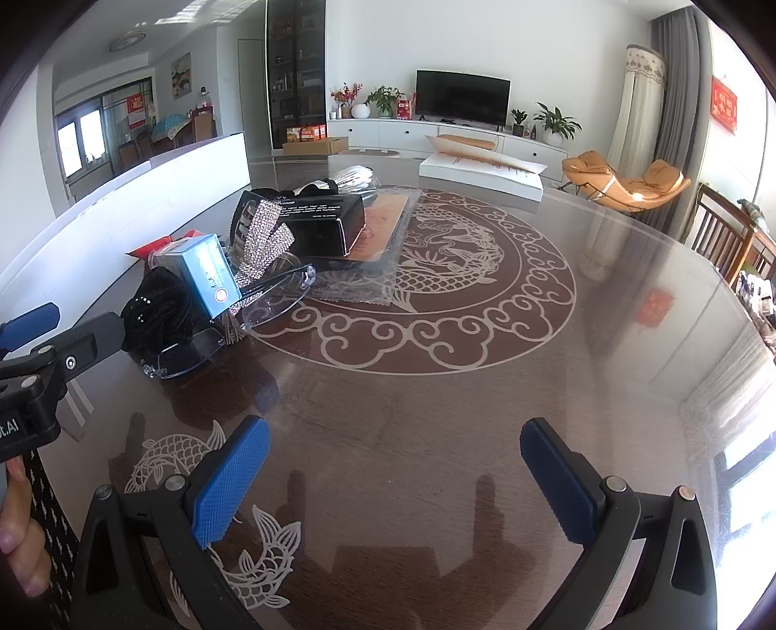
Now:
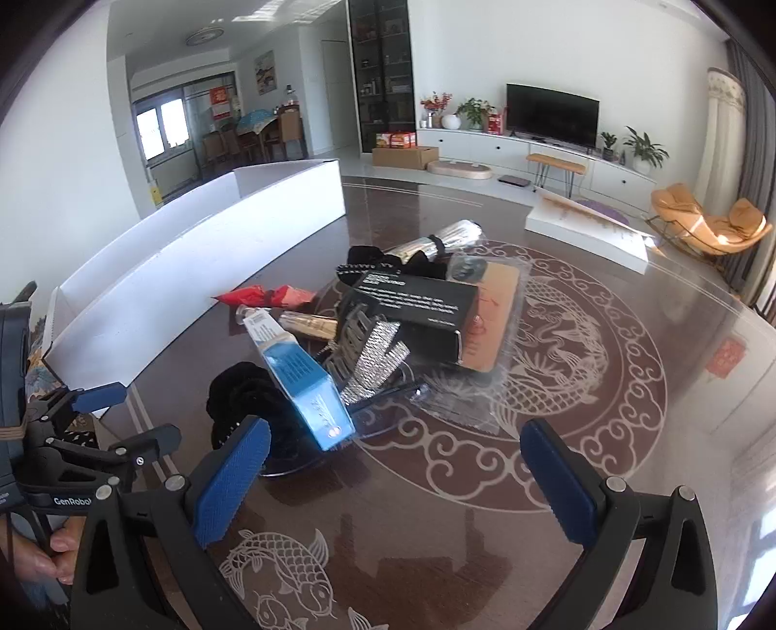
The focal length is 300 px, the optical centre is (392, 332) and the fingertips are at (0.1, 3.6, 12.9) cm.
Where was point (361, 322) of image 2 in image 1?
[249, 212]
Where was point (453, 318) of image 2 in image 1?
[335, 213]
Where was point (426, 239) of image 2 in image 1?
[319, 181]
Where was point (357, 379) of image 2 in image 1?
[246, 260]
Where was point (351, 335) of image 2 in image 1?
[242, 229]
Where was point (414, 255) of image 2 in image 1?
[306, 187]
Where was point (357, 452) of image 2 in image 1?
[252, 342]
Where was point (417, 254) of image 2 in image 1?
[309, 186]
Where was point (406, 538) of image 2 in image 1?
[304, 412]
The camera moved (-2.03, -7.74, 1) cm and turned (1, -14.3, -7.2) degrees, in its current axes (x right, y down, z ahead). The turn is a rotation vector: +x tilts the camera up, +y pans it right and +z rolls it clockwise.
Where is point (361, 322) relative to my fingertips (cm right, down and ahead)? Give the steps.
In image 1: (249, 212)
Lens distortion: too large to triangulate
Estimated depth ≈ 17.0 cm
Right of the camera = (x − centre x) × depth / focal length = (361 − 392) × 17.0 / 300 = -1.8 cm
Down from the camera = (y − centre y) × depth / focal length = (322 − 332) × 17.0 / 300 = -0.6 cm
Offset = (right, down, depth) − fingertips = (-1.8, -0.6, 17.0) − (0.1, 3.6, 12.9) = (-1.9, -4.2, 4.1) cm
Between the fingers? no
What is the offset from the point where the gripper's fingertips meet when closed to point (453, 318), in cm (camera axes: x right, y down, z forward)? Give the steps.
In image 1: (335, 213)
Lens distortion: too large to triangulate
Estimated depth ≈ 20.2 cm
Right of the camera = (x − centre x) × depth / focal length = (453 − 392) × 20.2 / 300 = 4.1 cm
Down from the camera = (y − centre y) × depth / focal length = (318 − 332) × 20.2 / 300 = -0.9 cm
Offset = (right, down, depth) − fingertips = (4.1, -0.9, 20.2) − (0.1, 3.6, 12.9) = (4.0, -4.5, 7.3) cm
Between the fingers? no
